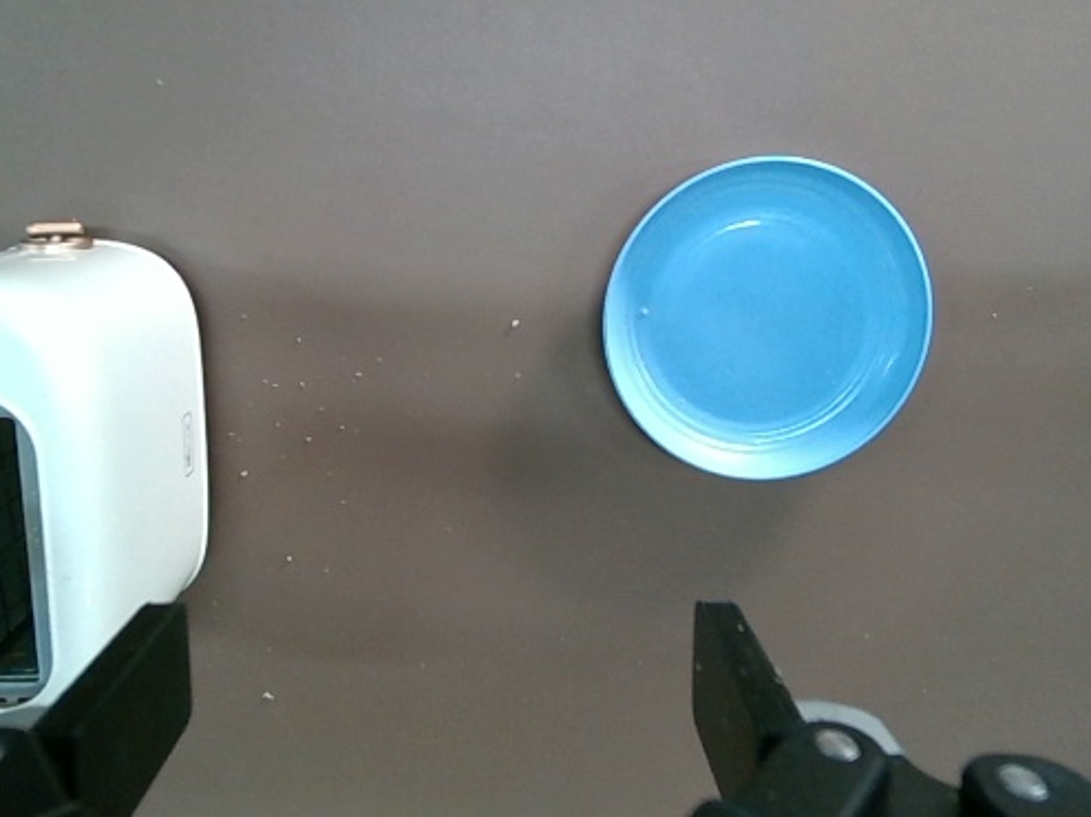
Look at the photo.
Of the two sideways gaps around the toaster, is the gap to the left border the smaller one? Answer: yes
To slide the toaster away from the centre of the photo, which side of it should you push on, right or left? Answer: right
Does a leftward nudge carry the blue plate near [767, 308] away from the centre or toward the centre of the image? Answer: toward the centre
